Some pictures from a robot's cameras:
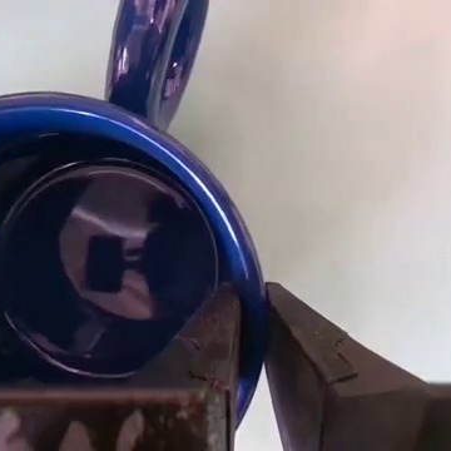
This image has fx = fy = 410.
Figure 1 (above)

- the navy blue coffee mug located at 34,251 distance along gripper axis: 2.6 centimeters
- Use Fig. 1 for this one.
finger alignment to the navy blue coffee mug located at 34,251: 6.9 centimeters to the left; 0.3 centimeters up
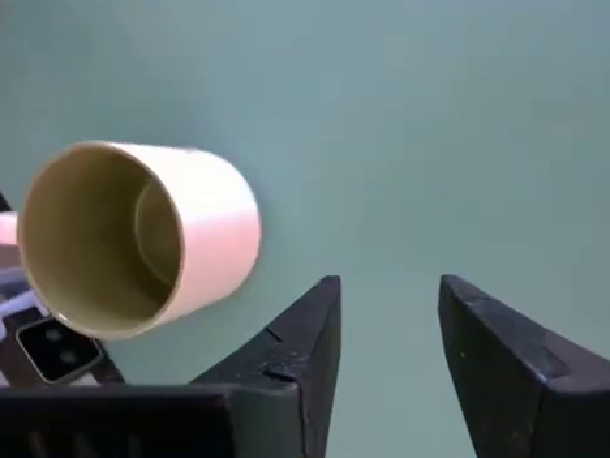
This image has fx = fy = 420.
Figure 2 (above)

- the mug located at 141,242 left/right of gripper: left
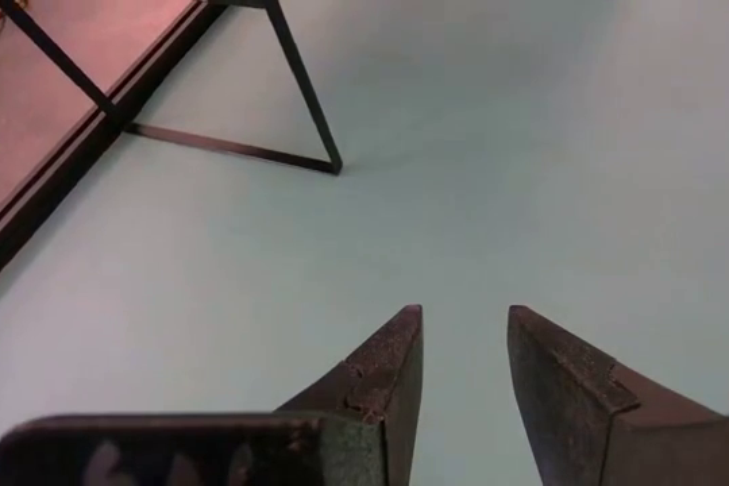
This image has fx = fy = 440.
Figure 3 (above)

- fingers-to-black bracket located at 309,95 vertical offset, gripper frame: 5.2 centimeters up
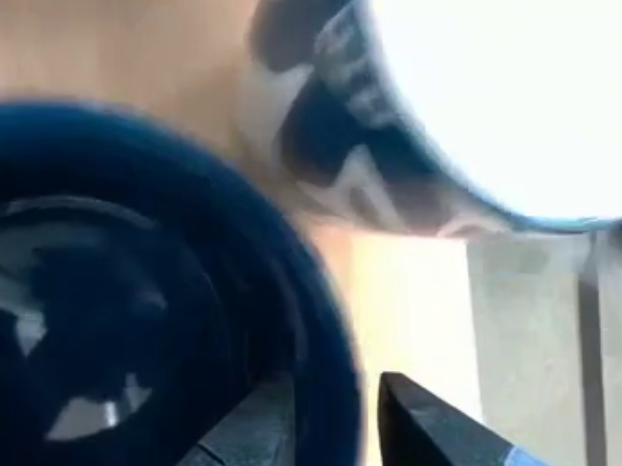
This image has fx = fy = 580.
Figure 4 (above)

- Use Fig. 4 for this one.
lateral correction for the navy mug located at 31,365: left
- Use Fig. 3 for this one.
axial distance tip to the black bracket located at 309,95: 18.4 centimeters
